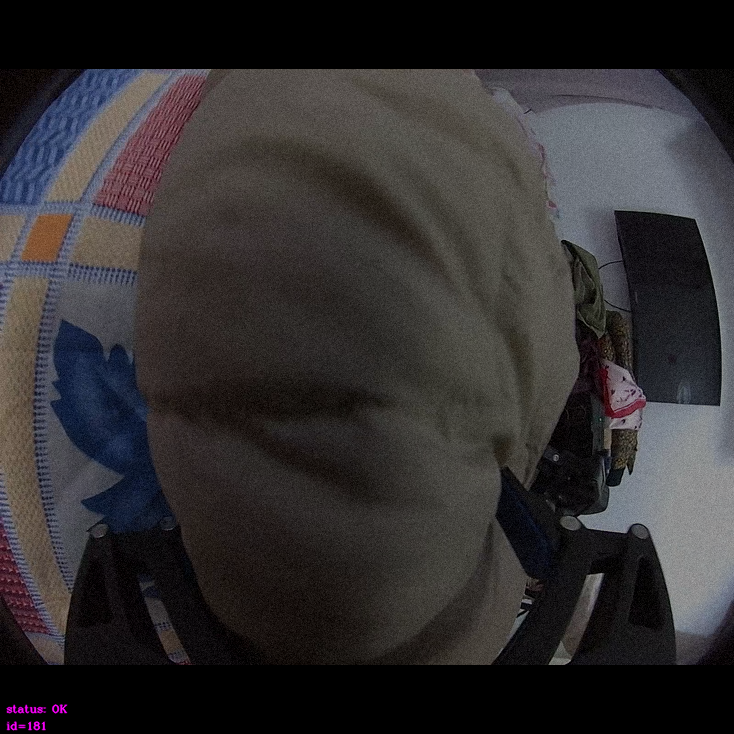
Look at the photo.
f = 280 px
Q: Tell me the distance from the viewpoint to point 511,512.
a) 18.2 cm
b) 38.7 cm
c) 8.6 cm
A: c)
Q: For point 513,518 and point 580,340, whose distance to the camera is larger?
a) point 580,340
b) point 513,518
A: a)
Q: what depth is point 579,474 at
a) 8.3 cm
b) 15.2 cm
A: b)
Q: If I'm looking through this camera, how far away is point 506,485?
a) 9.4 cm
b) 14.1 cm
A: a)
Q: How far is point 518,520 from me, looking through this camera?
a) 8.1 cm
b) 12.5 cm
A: a)
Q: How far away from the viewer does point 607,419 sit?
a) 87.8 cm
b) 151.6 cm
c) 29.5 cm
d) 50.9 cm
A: d)
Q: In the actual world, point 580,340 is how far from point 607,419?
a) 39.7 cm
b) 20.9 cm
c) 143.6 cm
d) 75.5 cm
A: b)
